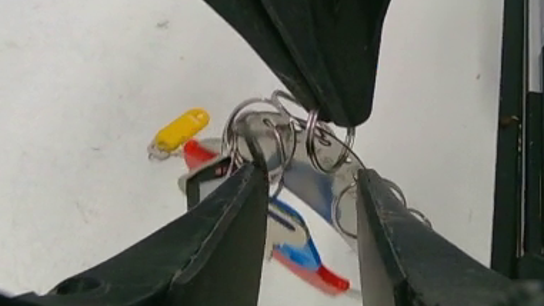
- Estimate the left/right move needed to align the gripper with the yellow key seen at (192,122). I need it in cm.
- 10.8 cm to the left
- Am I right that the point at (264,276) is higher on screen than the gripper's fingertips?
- No
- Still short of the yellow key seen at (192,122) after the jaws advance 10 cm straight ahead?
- Yes
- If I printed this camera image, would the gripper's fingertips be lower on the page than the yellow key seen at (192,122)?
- Yes
